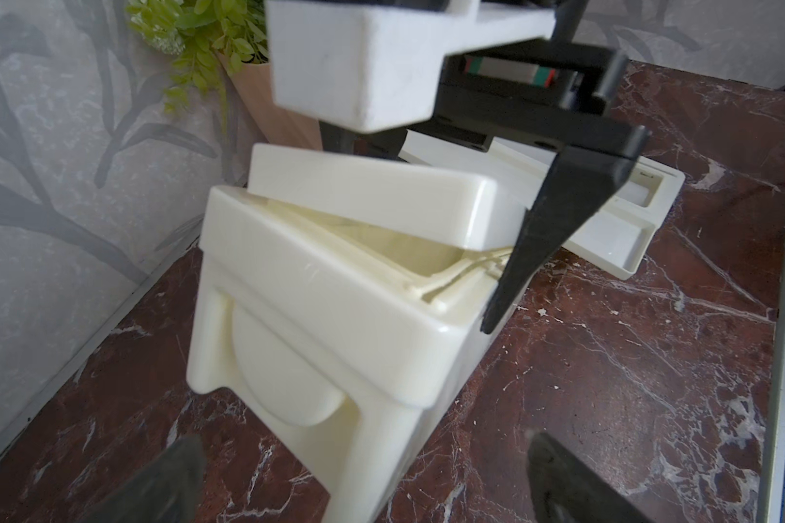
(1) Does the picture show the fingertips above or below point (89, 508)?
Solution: In the picture, the fingertips are above point (89, 508).
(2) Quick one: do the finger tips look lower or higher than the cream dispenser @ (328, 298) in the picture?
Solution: In the picture, the finger tips appear lower than the cream dispenser @ (328, 298).
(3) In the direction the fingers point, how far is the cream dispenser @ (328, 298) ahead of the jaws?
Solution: 0.009 meters in the pointing direction.
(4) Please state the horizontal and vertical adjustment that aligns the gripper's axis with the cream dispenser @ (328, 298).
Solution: Move the gripper 0.009 meters to the left and 0.043 meters up.
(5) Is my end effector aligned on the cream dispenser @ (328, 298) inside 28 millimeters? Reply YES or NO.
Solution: NO
